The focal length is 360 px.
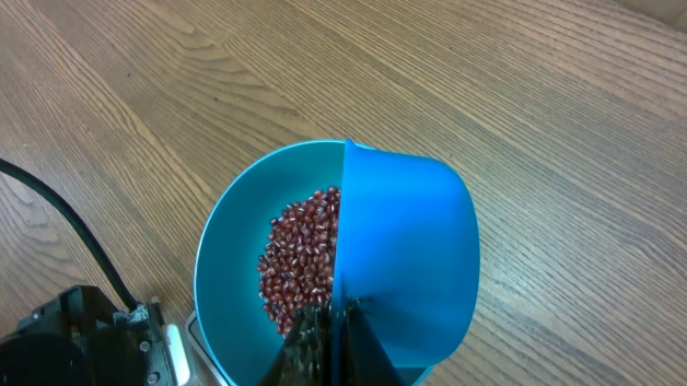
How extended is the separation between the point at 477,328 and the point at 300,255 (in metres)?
0.150

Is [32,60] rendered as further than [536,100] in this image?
Yes

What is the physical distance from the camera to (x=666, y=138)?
0.277 meters

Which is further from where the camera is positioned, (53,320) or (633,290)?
(633,290)

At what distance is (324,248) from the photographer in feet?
0.847

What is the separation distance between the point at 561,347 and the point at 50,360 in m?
0.308

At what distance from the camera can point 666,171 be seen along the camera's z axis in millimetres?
272

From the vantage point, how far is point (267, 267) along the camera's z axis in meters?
0.271

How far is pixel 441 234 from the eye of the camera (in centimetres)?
10.3

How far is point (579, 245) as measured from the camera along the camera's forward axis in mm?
274

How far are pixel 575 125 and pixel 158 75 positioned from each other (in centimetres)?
43.9

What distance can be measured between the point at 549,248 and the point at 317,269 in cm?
18.2

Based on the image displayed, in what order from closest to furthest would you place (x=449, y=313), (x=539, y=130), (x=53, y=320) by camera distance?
(x=449, y=313) → (x=53, y=320) → (x=539, y=130)

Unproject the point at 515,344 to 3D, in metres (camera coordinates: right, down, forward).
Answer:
(0.131, 0.115, 0.268)

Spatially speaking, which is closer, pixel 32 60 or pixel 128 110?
pixel 128 110

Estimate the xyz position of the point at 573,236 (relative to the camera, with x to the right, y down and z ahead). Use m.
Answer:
(0.179, 0.034, 0.276)

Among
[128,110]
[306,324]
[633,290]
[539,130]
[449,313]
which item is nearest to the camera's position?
[306,324]

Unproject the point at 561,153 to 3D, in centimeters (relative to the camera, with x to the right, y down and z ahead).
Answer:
(18.0, -3.3, 29.2)

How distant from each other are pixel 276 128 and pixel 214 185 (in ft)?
0.282

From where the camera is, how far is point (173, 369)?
22.0 cm

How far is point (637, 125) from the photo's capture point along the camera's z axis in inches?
11.18

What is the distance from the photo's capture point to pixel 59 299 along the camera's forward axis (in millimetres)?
260

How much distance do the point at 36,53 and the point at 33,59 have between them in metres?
0.010
